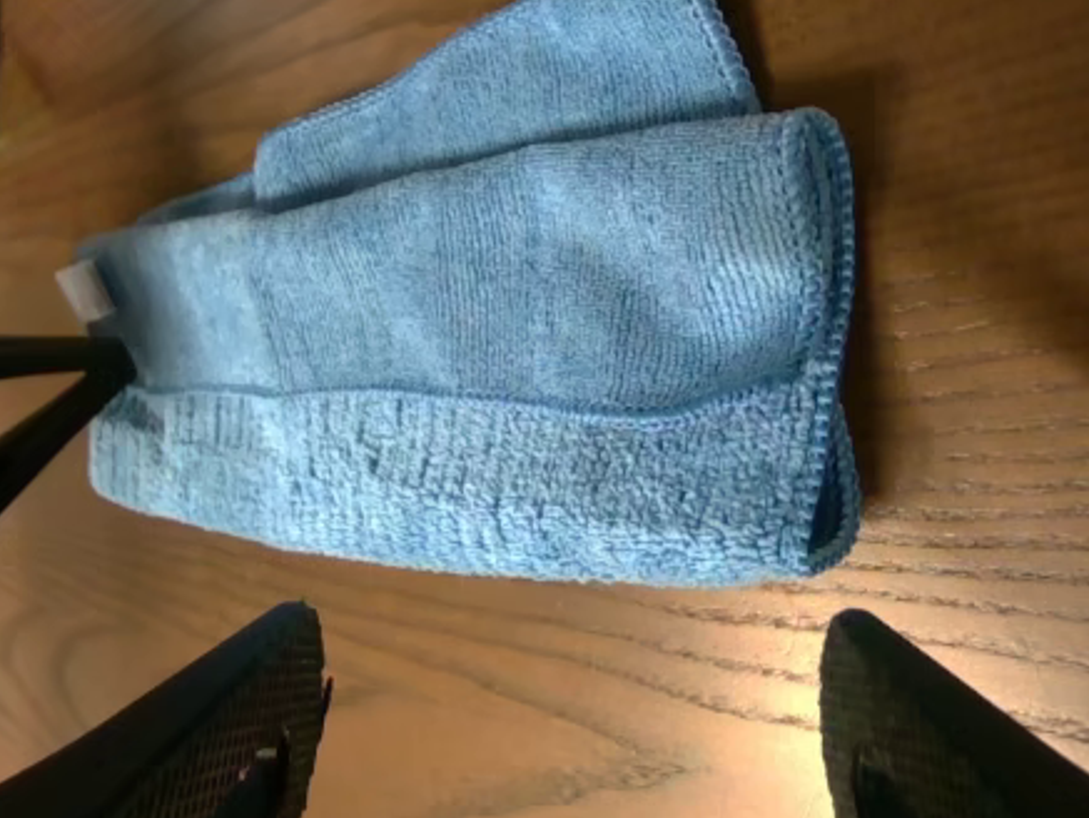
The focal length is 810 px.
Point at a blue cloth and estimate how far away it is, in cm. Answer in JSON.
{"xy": [489, 362], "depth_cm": 19.1}
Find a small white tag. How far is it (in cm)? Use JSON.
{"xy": [80, 280], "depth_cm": 30.0}
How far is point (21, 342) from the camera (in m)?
0.279
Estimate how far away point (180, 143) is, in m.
0.307
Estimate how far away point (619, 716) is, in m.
0.188
